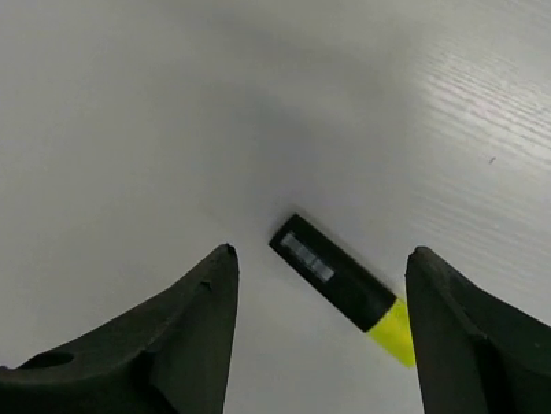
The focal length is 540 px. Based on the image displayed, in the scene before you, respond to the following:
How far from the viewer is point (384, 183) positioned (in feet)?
0.939

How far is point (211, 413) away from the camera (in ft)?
0.385

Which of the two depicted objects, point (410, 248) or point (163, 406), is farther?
point (410, 248)

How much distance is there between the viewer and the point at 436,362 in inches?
4.29

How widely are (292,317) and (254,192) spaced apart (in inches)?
3.00

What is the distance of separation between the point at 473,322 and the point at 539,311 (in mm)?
230

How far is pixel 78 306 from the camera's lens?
34.2cm

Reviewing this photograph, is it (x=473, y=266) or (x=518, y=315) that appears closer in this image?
(x=518, y=315)

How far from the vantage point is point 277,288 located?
0.314 metres

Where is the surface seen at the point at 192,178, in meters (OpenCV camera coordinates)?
(-0.045, -0.016, 0.307)

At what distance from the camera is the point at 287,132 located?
0.290 meters

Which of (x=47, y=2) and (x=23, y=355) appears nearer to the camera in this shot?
(x=47, y=2)

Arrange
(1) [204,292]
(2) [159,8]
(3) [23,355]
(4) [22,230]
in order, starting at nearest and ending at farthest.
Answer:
(1) [204,292]
(2) [159,8]
(4) [22,230]
(3) [23,355]

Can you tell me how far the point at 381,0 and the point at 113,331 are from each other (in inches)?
8.89

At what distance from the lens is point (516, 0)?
0.250 meters

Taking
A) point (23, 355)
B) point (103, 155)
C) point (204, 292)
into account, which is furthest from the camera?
point (23, 355)

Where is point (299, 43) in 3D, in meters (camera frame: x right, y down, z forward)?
(0.013, -0.085, 0.277)

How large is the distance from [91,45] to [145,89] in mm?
38

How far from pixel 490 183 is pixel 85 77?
0.745ft

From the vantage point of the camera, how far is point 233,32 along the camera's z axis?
28.2 cm

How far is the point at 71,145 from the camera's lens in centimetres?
31.7

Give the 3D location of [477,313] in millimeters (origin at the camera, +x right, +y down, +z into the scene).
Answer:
(36, 19, 94)
